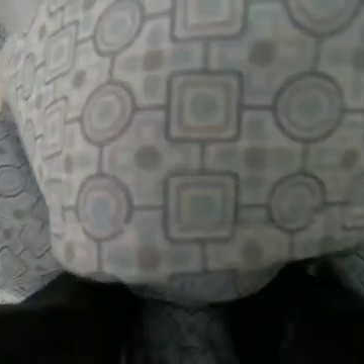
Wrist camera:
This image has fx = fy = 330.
The distance from the gripper fingertips to the pale grey-blue patterned garment located at (225, 131) is what in centimeters? Return JSON. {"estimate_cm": 5.6}
